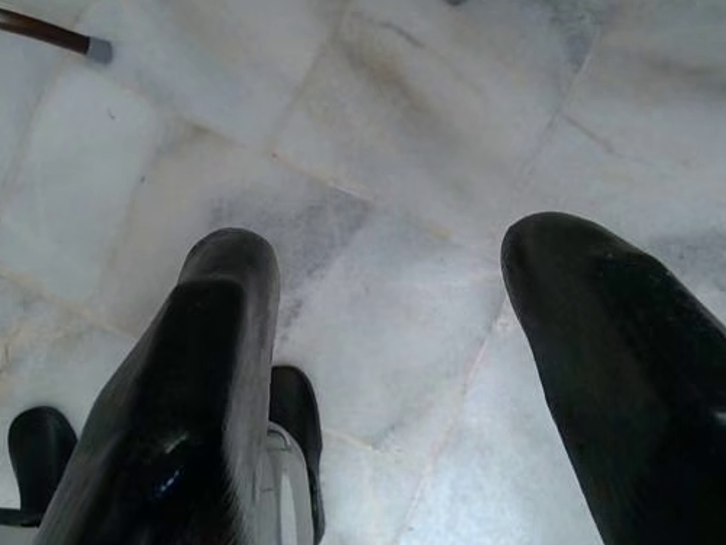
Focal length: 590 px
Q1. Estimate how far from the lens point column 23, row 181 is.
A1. The depth is 647 millimeters.

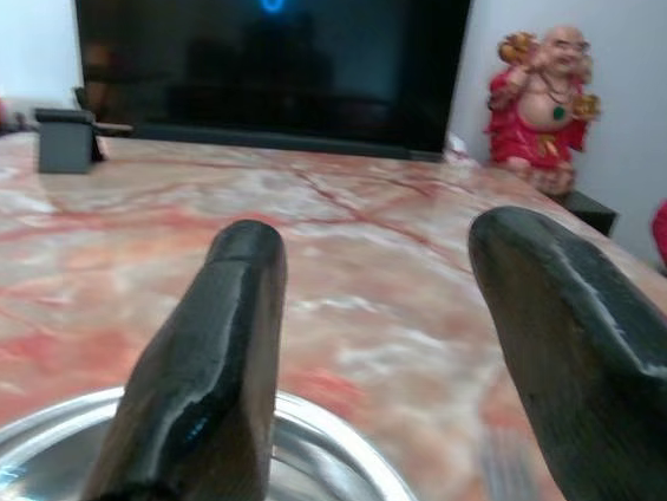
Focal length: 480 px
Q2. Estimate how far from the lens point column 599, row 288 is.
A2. The depth is 67 millimeters.

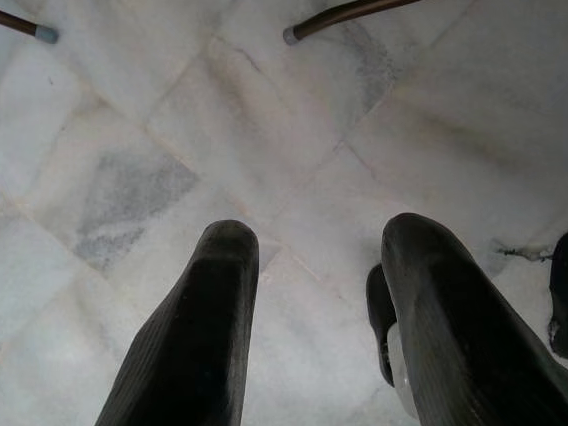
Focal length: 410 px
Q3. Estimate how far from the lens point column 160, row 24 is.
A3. The depth is 691 millimeters.

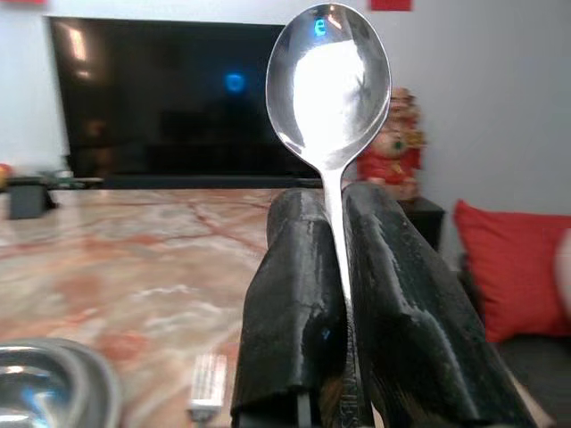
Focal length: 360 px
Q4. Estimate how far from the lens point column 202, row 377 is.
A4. The depth is 294 millimeters.

